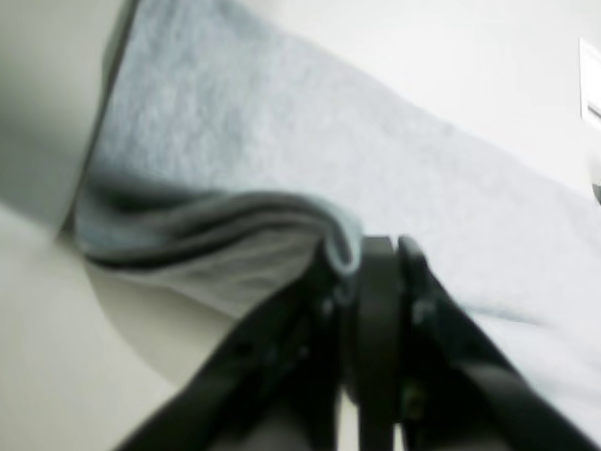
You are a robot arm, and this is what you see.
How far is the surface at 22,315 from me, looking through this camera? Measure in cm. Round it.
23 cm
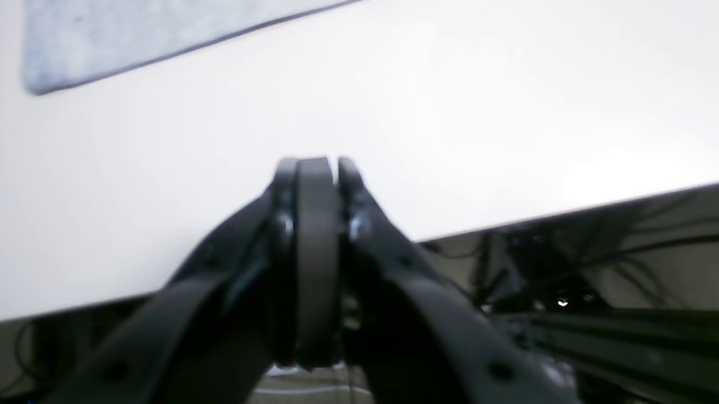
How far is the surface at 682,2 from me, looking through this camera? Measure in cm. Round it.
16 cm
